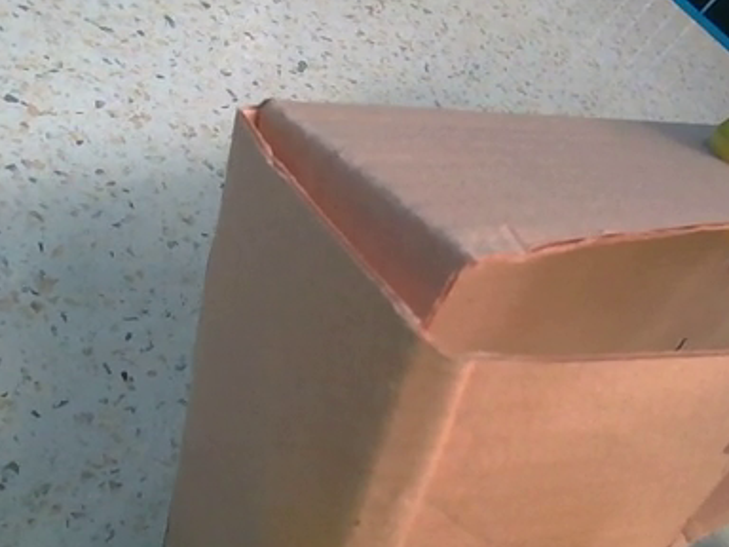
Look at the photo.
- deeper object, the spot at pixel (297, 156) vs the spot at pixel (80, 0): The spot at pixel (80, 0)
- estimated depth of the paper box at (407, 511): 67 mm
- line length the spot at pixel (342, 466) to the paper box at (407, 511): 8 mm
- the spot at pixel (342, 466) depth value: 71 mm
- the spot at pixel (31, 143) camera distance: 192 mm
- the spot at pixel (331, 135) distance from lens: 79 mm
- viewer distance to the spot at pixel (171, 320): 178 mm
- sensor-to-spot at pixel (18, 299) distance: 163 mm
